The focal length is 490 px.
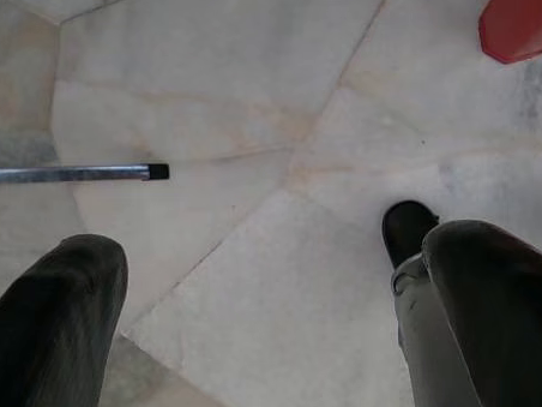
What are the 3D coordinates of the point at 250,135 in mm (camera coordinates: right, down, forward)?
(-27, -90, 646)

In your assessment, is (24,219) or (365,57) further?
(24,219)

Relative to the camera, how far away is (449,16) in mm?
597

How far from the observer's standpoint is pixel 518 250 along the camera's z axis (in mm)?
86

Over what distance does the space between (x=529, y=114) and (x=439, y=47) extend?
0.132 meters

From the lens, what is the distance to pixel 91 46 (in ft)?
2.231

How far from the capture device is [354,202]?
627mm

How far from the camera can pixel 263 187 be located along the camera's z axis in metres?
0.647

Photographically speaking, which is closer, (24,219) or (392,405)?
(392,405)

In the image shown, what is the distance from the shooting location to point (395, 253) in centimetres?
60.2

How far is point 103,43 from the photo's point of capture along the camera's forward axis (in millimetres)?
676

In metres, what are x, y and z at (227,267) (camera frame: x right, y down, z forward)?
(-0.058, 0.086, 0.662)

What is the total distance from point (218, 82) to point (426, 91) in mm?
261

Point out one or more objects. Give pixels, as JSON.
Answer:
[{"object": "metal rod", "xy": [6, 175]}]

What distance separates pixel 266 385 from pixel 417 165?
35.3 centimetres

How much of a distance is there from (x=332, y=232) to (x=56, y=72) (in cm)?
44.9

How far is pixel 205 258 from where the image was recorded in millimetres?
667
